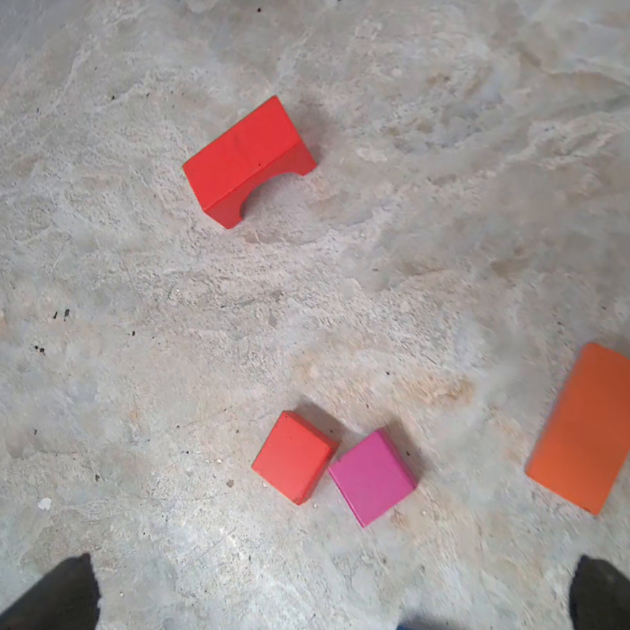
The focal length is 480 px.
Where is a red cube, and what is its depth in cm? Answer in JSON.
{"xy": [299, 450], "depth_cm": 23.0}
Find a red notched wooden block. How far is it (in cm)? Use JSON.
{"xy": [261, 150], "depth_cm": 24.2}
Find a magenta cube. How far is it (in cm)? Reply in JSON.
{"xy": [371, 474], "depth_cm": 21.9}
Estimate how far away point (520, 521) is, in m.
0.214
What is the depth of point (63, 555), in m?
0.272
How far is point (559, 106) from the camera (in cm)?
23.6
